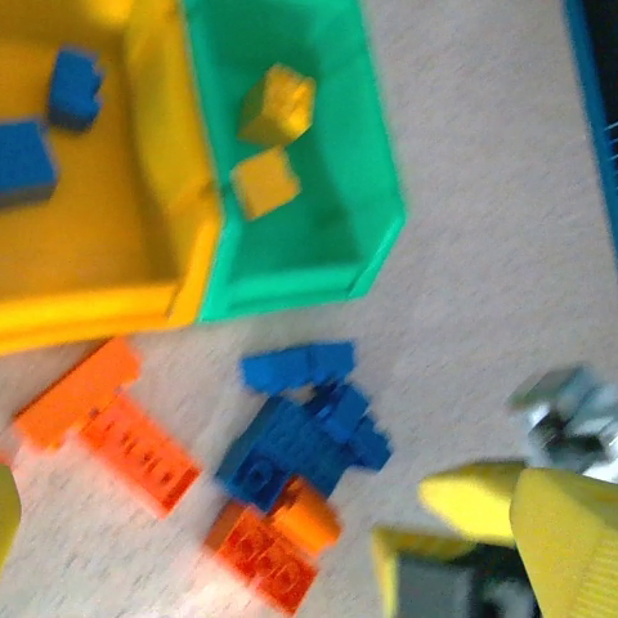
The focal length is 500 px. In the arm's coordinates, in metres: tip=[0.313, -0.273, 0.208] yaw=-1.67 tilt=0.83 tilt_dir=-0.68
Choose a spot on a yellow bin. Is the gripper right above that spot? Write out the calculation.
Yellow bin: pixel (49, 309)
Where the gripper would land: (77, 438)
Error right in the picture ≈ -0.022 m
Error up in the picture ≈ 0.058 m
Picture right, in the arm's axes = (cos(yaw), sin(yaw)) = (cos(-1.67), sin(-1.67)) = (-0.099, -0.995)
Picture up, in the arm's axes = (-sin(yaw), cos(yaw)) = (0.995, -0.099)
Move = error right · picture right + error up · picture up = -0.022 · (-0.099, -0.995) + 0.058 · (0.995, -0.099) = (0.060, 0.016) m
Target = tip + move = (0.313, -0.273) + (0.060, 0.016) = (0.373, -0.257) m
Length of the move = √(0.060² + 0.016²) = 0.062 m
Lined up (within 0.02 m)? 0.062 ≥ 0.02, so no
